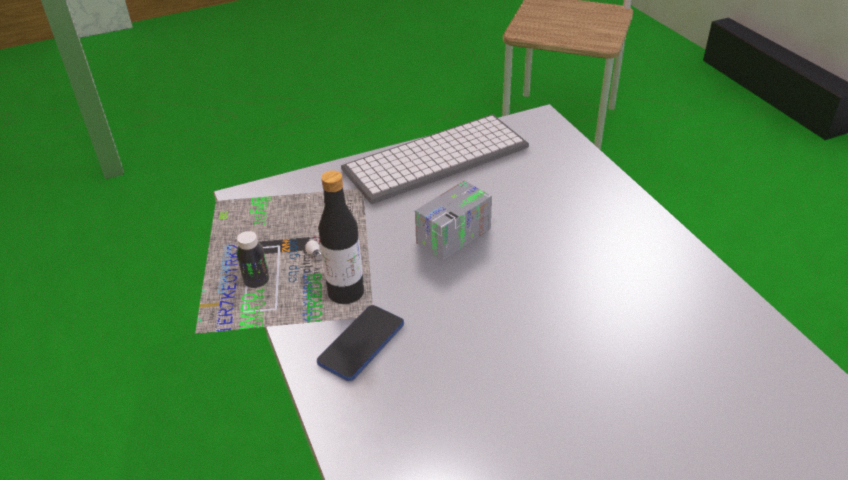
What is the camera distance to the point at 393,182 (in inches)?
57.90

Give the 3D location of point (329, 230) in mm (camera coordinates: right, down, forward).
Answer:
(-141, -14, 1157)

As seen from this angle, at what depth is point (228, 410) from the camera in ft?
7.238

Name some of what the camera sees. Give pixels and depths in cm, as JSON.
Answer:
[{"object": "keyboard", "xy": [432, 158], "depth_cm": 152.8}]

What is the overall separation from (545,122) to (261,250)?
0.705 m

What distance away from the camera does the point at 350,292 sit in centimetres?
123.6

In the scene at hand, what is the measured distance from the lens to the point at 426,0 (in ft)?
14.126

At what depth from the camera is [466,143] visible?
1.566m

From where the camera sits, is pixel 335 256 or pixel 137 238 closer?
pixel 335 256

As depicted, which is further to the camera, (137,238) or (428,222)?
(137,238)

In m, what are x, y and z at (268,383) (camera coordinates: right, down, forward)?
(-0.455, 0.420, 2.277)

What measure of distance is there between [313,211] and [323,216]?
0.283 meters

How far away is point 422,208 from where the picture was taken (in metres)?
1.316

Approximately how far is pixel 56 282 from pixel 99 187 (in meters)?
0.539

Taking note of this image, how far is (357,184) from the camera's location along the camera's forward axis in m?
1.477

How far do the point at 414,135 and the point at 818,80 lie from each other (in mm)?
1647

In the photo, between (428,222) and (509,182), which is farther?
(509,182)

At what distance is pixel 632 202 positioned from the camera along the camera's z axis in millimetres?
1434
